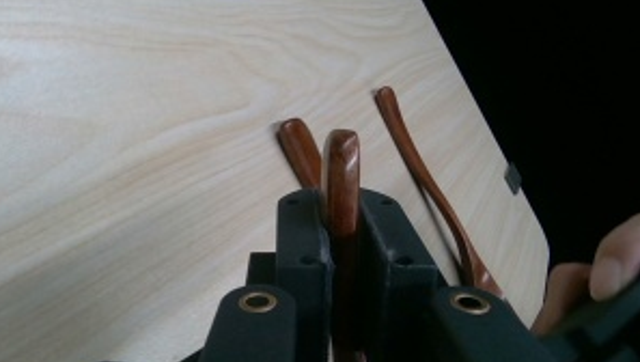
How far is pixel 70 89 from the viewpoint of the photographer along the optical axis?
0.422ft

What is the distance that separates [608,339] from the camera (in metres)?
0.156

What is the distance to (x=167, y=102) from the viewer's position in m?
0.155

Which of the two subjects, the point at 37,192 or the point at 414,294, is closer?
the point at 414,294

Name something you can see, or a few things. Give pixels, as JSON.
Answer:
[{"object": "reddish handle", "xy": [339, 179]}]

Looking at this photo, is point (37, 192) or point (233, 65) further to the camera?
point (233, 65)

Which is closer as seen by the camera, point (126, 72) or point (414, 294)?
point (414, 294)

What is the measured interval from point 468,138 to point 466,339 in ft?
1.211

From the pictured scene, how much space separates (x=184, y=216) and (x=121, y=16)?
0.072m

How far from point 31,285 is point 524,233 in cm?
41.2

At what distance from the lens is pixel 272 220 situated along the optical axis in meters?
0.173

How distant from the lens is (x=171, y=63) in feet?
0.539

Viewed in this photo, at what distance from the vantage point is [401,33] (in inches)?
15.02

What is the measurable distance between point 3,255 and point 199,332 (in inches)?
2.14

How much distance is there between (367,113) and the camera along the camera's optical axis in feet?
0.896

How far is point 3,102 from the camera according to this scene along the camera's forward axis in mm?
112

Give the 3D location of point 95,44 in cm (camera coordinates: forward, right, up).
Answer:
(14.1, -6.9, 4.2)

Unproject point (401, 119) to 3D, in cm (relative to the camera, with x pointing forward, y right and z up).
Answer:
(29.3, 5.0, 3.8)
